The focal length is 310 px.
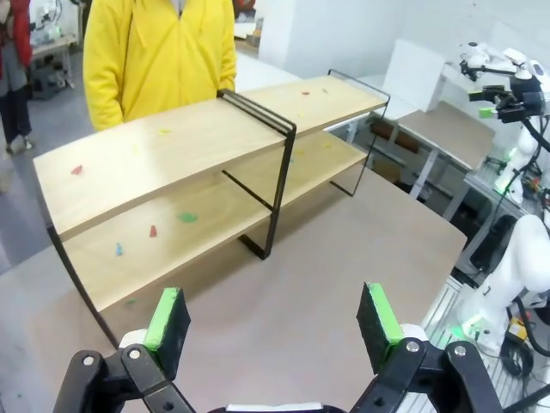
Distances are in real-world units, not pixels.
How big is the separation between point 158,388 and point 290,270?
678 mm

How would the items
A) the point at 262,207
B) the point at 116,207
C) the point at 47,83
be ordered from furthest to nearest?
1. the point at 47,83
2. the point at 262,207
3. the point at 116,207

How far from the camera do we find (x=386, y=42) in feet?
9.16

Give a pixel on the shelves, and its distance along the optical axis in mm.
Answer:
(171, 145), 456 mm

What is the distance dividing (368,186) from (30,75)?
12.138ft

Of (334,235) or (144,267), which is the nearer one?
(144,267)

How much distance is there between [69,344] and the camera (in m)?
0.50

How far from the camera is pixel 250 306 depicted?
657mm

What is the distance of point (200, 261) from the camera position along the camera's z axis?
0.73m

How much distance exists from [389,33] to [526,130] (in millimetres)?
1998

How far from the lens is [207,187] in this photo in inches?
26.93

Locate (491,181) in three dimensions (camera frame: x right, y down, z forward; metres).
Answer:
(1.356, -0.183, 1.631)

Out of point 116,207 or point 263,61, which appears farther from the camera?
point 263,61

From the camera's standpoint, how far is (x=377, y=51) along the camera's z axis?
2.77 metres

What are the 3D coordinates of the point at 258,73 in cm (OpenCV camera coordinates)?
(-10.5, -83.8, 177.9)

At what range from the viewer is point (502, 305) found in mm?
723

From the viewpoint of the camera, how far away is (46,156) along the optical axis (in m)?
0.39

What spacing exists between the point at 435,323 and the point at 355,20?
243.2 cm
